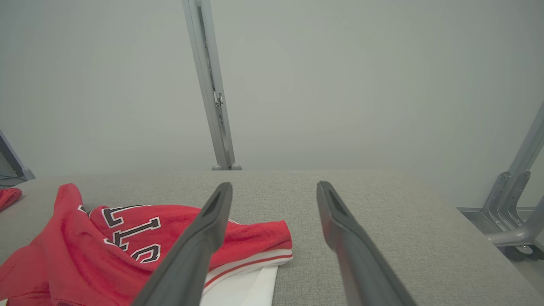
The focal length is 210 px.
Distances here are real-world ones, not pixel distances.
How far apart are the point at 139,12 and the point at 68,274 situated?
0.71 meters

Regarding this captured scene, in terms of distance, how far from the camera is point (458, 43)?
1.756 ft

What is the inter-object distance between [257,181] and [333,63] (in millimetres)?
424

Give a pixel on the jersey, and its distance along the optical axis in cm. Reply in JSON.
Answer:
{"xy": [140, 237], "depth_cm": 23.9}

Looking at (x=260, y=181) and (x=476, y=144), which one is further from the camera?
(x=476, y=144)

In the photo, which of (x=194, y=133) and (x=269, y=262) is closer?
(x=269, y=262)

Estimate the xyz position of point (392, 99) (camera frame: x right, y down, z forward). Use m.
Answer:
(0.368, -0.214, 0.630)

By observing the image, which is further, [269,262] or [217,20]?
[217,20]

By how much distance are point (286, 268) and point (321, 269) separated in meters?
0.04

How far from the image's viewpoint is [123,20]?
608 millimetres

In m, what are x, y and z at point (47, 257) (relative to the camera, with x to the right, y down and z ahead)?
(-0.240, 0.095, 0.216)

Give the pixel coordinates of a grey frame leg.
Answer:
(514, 204)

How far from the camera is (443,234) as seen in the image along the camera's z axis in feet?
0.96

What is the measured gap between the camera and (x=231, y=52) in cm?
62.6

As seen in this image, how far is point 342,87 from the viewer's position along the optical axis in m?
0.63

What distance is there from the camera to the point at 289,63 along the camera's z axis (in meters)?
0.62

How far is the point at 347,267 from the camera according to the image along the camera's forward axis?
0.07 metres

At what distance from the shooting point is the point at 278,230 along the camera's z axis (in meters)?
0.23

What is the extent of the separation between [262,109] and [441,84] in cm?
53.1
